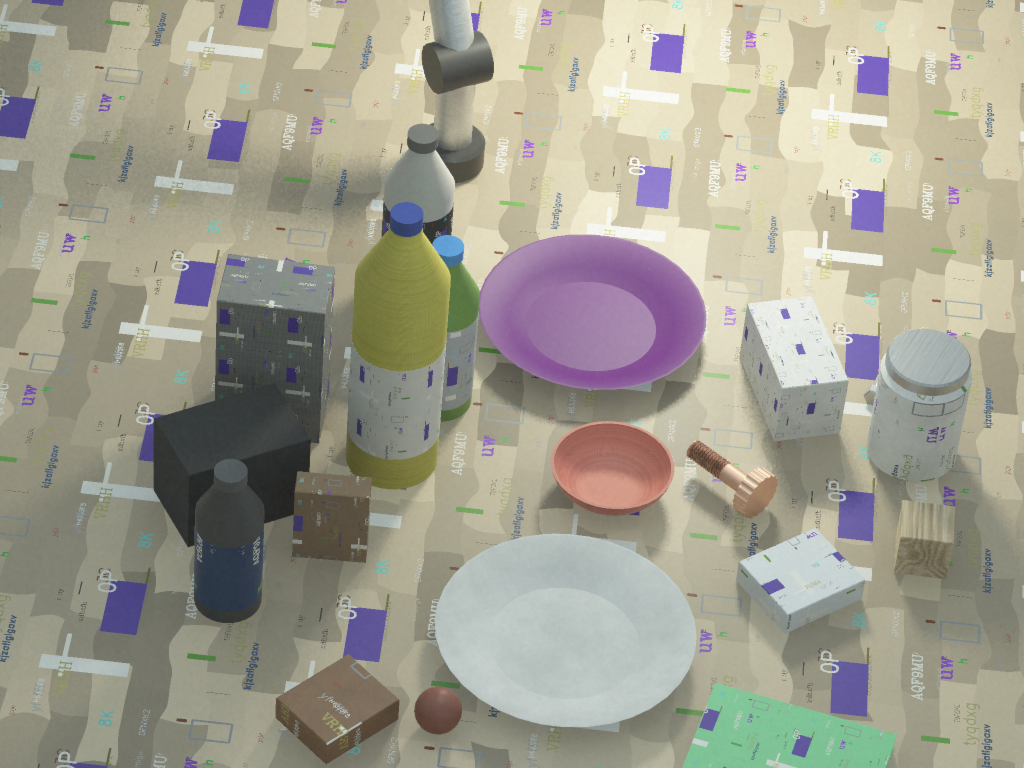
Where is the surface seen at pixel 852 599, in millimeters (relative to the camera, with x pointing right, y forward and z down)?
(317, 3680, 201)

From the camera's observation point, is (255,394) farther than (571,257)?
No

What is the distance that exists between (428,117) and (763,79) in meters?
0.369

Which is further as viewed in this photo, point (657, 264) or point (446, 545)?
point (657, 264)

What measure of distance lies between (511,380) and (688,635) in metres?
0.385

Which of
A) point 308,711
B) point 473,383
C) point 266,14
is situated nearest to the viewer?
point 308,711

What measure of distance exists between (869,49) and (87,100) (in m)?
0.847

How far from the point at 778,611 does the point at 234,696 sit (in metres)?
0.509

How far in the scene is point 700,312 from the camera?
3926 mm

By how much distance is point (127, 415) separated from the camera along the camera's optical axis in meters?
3.801

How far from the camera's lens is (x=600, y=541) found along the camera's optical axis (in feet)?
12.102

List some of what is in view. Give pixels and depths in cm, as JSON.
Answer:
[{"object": "box", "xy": [337, 709], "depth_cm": 351.1}]

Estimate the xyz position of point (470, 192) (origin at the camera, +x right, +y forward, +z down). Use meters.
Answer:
(-0.043, 4.070, -0.197)

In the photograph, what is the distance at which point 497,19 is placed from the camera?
4278mm

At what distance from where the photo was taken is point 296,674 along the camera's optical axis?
3575 mm

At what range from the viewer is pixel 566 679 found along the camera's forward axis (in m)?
3.587

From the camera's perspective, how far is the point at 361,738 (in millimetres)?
3517

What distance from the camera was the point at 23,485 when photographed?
3.725 metres
